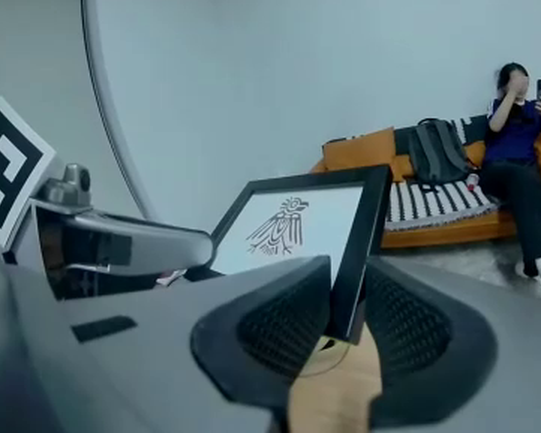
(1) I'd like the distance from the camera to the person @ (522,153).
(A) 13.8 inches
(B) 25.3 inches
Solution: B
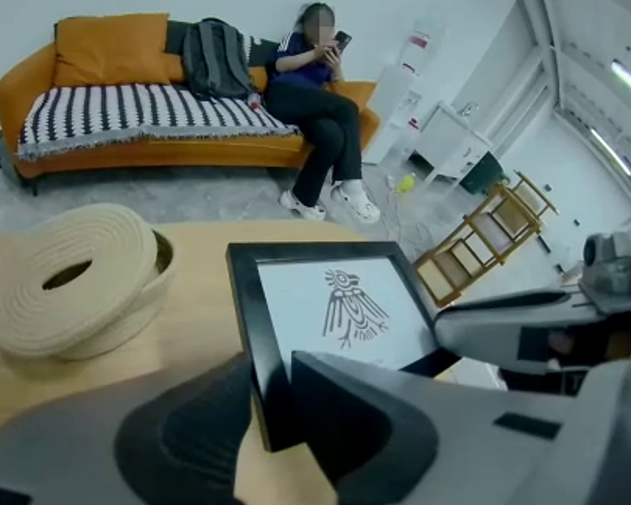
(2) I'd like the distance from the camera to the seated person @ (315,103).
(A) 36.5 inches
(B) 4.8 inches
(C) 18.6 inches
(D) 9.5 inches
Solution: A
